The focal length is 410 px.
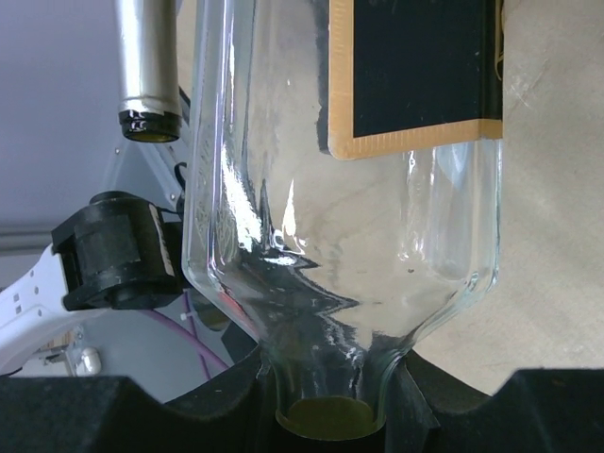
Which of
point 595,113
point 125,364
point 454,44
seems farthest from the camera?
point 125,364

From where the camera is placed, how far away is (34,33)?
18.42 inches

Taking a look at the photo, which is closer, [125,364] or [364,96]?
[364,96]

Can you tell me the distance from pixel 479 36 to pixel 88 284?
0.314 metres

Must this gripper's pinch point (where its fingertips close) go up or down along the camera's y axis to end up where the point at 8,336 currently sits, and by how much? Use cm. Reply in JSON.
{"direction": "down", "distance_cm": 5.7}

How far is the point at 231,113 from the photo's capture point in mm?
80

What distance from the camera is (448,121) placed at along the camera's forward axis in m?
0.074

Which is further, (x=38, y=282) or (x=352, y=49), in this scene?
(x=38, y=282)

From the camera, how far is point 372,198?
0.248 feet

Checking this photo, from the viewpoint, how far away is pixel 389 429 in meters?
0.085

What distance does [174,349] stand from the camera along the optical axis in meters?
0.522

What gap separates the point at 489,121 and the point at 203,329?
1.442 ft

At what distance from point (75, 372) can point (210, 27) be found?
2.504 ft

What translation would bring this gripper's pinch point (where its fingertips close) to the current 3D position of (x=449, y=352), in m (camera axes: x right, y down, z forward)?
(0.087, 0.046, 0.117)

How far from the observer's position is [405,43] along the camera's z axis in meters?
0.074

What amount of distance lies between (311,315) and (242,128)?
1.54 inches

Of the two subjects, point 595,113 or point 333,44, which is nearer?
point 333,44

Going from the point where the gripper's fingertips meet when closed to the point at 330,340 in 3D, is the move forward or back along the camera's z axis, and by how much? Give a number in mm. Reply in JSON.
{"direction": "back", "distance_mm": 60}

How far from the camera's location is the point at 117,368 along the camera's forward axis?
2.148 ft

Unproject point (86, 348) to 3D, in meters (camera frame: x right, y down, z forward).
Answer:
(-0.349, 0.199, 0.693)

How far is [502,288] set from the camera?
235 millimetres

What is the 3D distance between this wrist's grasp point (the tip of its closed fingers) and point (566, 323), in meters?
0.150

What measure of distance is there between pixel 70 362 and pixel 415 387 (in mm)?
814

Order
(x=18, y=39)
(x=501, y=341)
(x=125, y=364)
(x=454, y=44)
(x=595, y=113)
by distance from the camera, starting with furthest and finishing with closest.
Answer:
(x=125, y=364), (x=18, y=39), (x=501, y=341), (x=595, y=113), (x=454, y=44)

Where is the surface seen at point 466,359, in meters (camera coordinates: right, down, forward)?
(0.106, 0.086, 0.254)

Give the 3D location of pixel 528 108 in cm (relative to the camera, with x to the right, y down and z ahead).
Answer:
(12.8, -6.7, 22.0)

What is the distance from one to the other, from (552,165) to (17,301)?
1.370 feet
